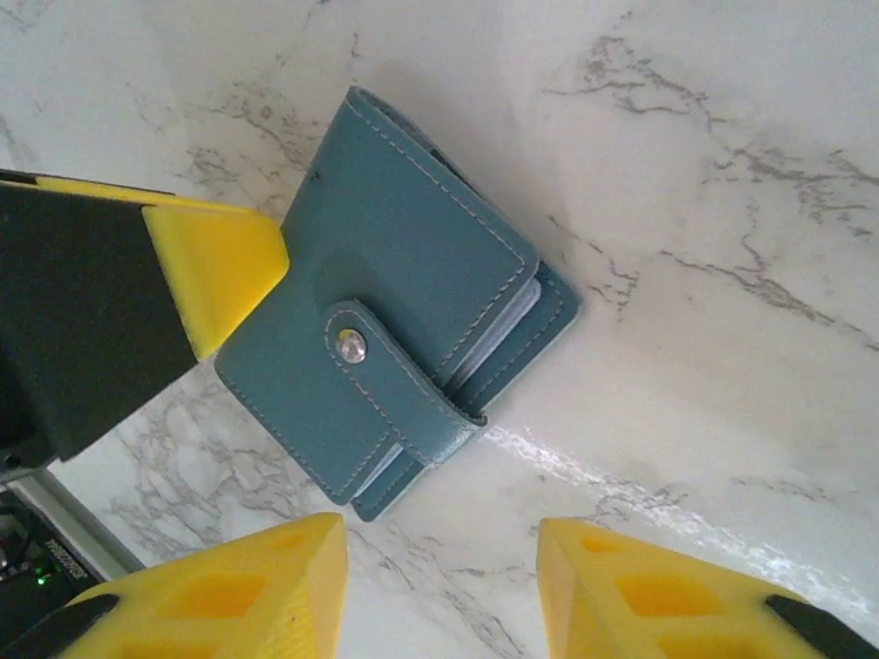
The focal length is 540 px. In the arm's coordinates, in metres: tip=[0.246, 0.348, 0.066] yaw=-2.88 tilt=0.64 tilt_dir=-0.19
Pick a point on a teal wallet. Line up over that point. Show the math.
Teal wallet: pixel (392, 295)
Where the gripper would land: (563, 446)
Gap right in the picture: about -0.041 m
Gap up in the picture: about 0.038 m
Picture right, in the arm's axes = (cos(yaw), sin(yaw)) = (cos(-2.88), sin(-2.88)) = (-0.966, -0.259)
Picture up, in the arm's axes = (-sin(yaw), cos(yaw)) = (0.259, -0.966)
Move = gap right * picture right + gap up * picture up = -0.041 * (-0.966, -0.259) + 0.038 * (0.259, -0.966) = (0.049, -0.026) m
Goal = tip + move = (0.246, 0.348) + (0.049, -0.026) = (0.295, 0.322) m
Distance to move = sqrt(0.049^2 + (-0.026)^2) = 0.055 m
Lined up already (within 0.02 m)? 0.055 >= 0.02, so no
